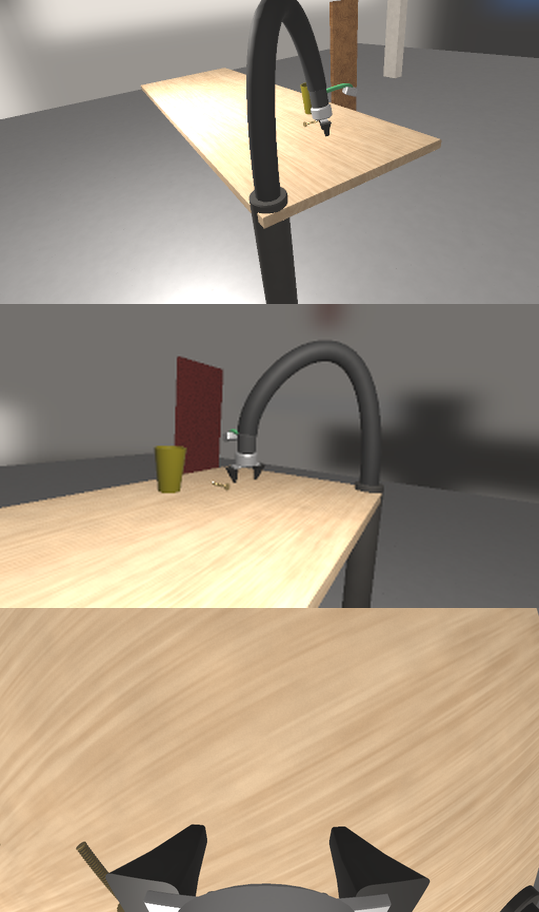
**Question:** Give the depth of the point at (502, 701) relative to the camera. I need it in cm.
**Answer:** 13.3

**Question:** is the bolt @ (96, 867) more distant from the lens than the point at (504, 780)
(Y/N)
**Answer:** N.

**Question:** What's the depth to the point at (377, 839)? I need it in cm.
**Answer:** 15.4

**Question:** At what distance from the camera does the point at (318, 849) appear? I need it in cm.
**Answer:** 15.1

